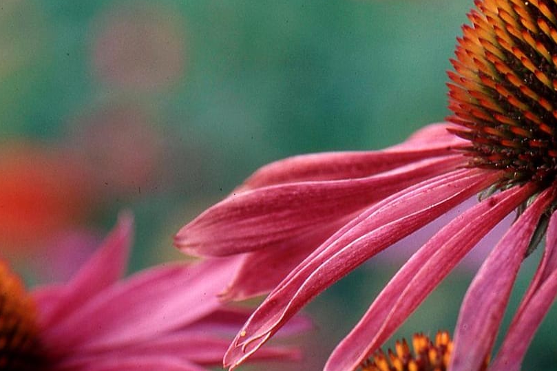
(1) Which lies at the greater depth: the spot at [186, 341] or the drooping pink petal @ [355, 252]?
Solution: The spot at [186, 341]
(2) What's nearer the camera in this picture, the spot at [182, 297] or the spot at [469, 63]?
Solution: The spot at [469, 63]
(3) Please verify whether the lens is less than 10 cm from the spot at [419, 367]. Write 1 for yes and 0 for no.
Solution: 0
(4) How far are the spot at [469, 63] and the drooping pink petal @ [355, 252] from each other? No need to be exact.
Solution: Roughly 3 cm
